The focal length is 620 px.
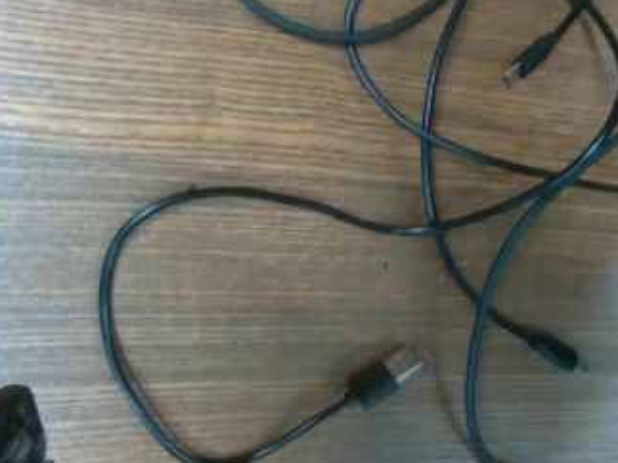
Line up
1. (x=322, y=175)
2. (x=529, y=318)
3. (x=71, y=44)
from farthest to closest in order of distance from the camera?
(x=529, y=318), (x=322, y=175), (x=71, y=44)

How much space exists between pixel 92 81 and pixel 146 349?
3.83 inches

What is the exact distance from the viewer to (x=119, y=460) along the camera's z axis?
23.3 cm

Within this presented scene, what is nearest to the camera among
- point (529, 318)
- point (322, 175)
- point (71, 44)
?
point (71, 44)

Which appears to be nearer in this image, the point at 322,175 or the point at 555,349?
the point at 322,175

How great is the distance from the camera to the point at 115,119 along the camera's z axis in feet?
0.727

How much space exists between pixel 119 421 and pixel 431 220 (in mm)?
140

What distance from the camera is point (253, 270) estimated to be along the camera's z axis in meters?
0.237

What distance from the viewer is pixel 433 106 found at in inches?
9.68

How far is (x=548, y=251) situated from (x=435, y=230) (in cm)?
5.5

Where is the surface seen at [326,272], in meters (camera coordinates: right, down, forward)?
(0.007, 0.016, 0.243)

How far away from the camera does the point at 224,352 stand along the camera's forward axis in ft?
0.780

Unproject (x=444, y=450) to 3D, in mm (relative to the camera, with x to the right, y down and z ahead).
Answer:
(57, 92, 261)

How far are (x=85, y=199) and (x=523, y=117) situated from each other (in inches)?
6.91

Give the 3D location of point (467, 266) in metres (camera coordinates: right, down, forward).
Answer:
(0.066, 0.015, 0.256)

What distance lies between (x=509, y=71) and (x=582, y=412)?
15.5 cm

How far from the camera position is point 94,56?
218mm

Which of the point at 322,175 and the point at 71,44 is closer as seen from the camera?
the point at 71,44

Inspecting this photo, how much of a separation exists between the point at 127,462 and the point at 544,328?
6.96 inches

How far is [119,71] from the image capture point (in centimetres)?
22.0

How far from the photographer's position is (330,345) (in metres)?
0.246

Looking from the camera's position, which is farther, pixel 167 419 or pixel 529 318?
pixel 529 318

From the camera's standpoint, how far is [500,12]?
24.9 cm
